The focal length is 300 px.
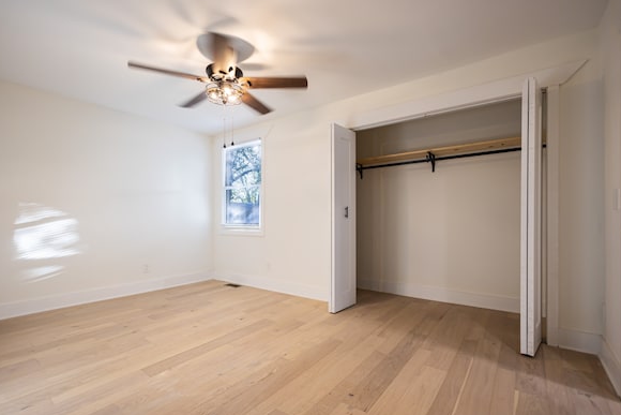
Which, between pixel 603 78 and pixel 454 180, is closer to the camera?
pixel 603 78

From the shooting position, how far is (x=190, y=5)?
2042mm

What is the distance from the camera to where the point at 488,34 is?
2.46 m

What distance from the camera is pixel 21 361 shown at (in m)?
2.14

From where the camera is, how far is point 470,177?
3611mm

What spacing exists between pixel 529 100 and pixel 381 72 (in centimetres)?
133

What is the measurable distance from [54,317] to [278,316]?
2440 millimetres

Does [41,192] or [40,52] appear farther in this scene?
[41,192]

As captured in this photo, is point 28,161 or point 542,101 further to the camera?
point 28,161

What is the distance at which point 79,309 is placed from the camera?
3.40 metres

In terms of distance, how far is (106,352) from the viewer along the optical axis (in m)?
2.31

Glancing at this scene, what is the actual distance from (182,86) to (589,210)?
13.1 ft

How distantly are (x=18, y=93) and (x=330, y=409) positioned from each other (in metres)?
4.45

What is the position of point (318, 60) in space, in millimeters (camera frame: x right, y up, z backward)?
(72, 1388, -2822)

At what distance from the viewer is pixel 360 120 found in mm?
3543

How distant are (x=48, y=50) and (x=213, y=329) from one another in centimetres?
292

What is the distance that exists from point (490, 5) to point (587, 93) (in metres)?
1.08

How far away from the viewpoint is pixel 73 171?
364 centimetres

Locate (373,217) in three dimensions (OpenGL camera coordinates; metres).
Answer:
(0.91, -0.14, -4.35)

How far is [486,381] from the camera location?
1943mm

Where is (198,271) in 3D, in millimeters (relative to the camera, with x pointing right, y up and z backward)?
(-1931, -1109, -5005)
